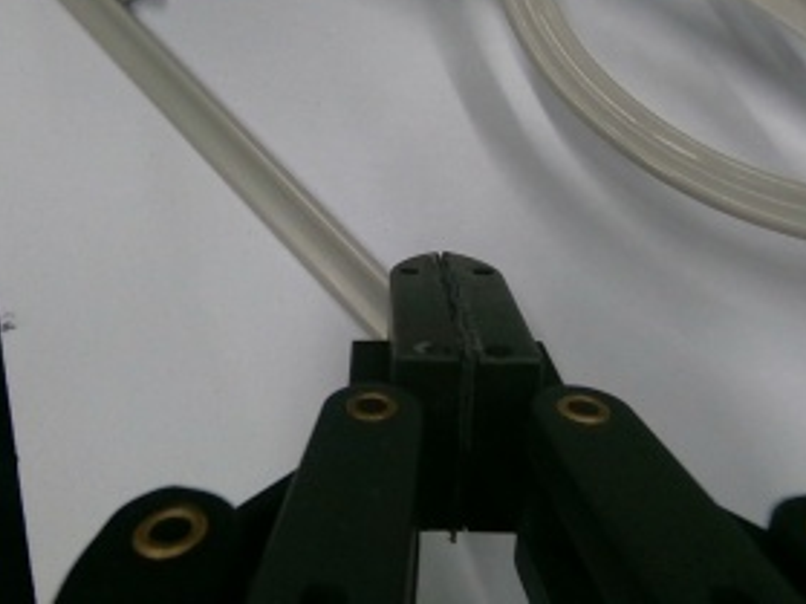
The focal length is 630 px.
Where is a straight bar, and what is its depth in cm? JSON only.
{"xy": [244, 154], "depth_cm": 14.5}
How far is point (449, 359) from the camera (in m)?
0.074
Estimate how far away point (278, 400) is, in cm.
11.4
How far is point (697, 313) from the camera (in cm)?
11.7
